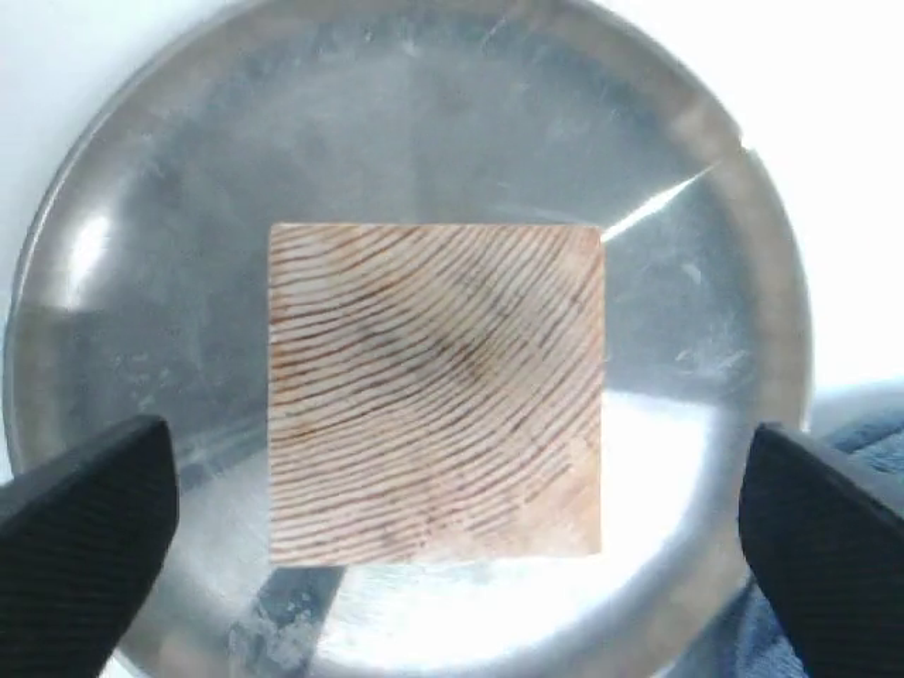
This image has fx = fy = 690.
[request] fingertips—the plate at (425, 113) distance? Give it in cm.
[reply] 15.2 cm
